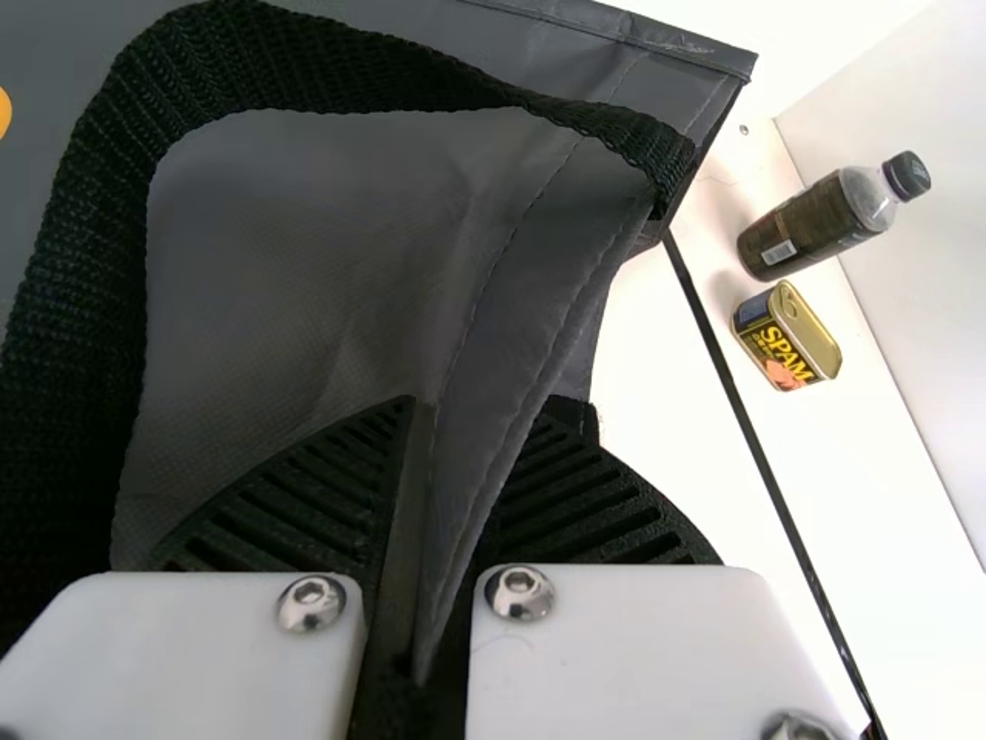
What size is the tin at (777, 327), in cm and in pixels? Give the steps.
Real size ≈ 9.6 cm
Opposite edges: (754, 296), (817, 382)
Size in the image = sqrt((817 - 754)^2 + (382 - 296)^2) = 107 px
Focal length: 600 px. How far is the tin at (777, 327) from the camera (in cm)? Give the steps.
Depth = focal length * real size / size in the image = 600 * 9.6 / 107 = 53.8 cm
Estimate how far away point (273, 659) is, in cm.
6.3
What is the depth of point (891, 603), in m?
0.56
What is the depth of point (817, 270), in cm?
67.0
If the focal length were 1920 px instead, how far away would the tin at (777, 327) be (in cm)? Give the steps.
Depth = focal length * real size / size in the image = 1920 * 9.6 / 107 = 172.3 cm
